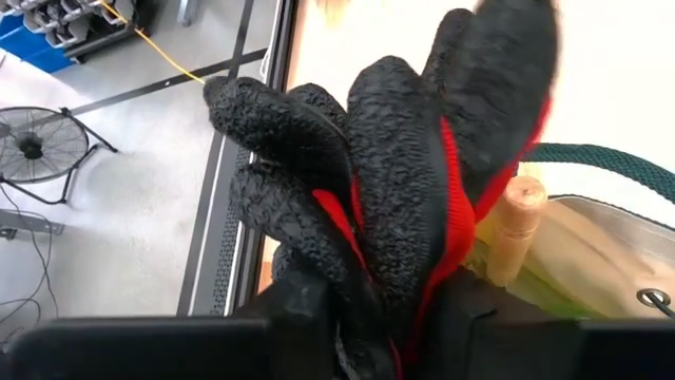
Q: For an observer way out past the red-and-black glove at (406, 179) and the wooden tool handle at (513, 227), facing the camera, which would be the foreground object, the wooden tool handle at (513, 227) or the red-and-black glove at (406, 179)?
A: the wooden tool handle
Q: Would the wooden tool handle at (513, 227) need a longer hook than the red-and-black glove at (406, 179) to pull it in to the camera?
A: yes
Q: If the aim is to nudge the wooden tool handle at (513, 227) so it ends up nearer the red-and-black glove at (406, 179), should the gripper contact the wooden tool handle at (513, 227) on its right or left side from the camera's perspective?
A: right
